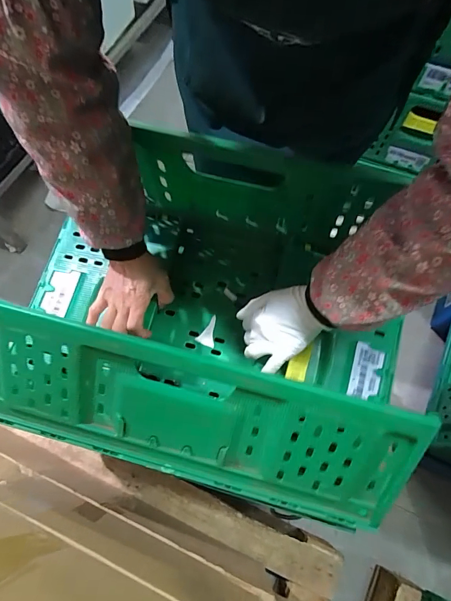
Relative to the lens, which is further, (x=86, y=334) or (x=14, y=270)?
(x=14, y=270)

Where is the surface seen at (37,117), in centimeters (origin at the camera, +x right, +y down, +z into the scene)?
(-18.1, -17.1, 36.1)

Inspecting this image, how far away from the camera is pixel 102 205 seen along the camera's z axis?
1.441ft

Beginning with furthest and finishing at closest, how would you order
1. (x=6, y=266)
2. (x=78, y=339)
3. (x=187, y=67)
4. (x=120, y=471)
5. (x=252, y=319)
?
1. (x=6, y=266)
2. (x=120, y=471)
3. (x=187, y=67)
4. (x=252, y=319)
5. (x=78, y=339)

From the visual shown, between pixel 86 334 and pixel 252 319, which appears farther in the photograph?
pixel 252 319

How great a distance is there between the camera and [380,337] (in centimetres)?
54.9

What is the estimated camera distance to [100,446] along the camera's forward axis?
47.7 cm

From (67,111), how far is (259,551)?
2.897ft

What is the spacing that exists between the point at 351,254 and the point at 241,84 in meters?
0.332

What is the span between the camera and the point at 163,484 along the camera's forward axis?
80.1 centimetres

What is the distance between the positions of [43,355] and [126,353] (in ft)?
0.355

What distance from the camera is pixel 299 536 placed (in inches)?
31.05

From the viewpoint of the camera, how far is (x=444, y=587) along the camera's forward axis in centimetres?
85.8

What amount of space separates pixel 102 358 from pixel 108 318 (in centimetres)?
7.0

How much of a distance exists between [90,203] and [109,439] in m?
0.307

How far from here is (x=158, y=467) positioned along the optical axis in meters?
0.472

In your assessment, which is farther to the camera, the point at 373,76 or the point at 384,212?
the point at 373,76

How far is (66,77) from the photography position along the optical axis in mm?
337

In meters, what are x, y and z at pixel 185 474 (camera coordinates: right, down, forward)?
(-0.057, 0.244, 0.469)

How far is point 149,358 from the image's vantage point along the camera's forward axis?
1.450 ft

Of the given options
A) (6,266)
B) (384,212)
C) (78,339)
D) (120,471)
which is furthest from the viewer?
(6,266)

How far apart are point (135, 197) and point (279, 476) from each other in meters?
0.407

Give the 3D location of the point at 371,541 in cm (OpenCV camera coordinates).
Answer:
(39.6, 65.9, 89.9)
